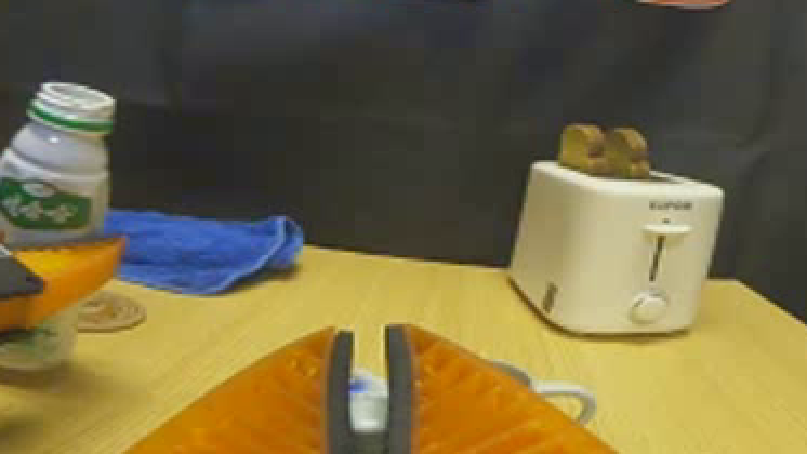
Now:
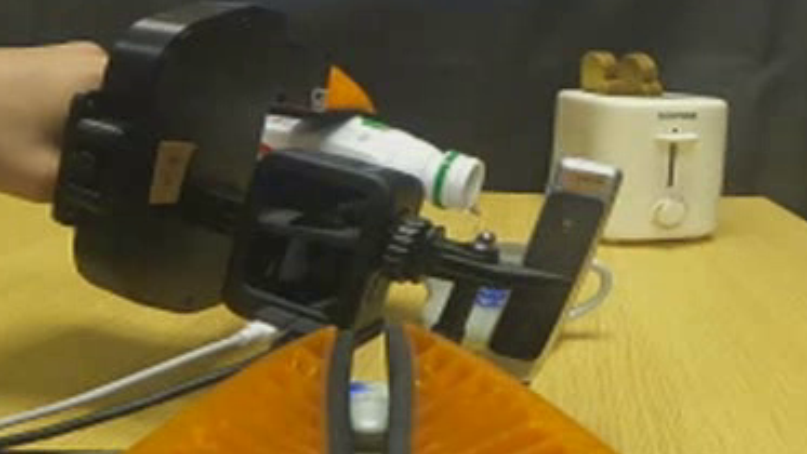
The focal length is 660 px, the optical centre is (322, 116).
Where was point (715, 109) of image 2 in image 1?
[710, 199]
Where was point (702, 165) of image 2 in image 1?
[689, 259]
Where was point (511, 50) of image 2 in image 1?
[483, 112]
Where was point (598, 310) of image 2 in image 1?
hidden
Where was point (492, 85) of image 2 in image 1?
[457, 149]
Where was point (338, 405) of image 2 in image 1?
on the gripper
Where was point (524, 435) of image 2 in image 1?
on the gripper
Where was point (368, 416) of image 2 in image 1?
on the gripper
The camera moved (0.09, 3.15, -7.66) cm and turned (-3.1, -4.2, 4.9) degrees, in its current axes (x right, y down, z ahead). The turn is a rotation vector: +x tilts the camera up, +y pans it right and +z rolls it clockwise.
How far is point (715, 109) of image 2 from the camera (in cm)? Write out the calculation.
Match in image 1: (710, 199)
Lens distortion: too large to triangulate
Estimated depth ≈ 52.6 cm
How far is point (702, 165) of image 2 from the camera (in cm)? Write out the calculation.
Match in image 1: (689, 259)
Lens distortion: too large to triangulate
Estimated depth ≈ 52.3 cm
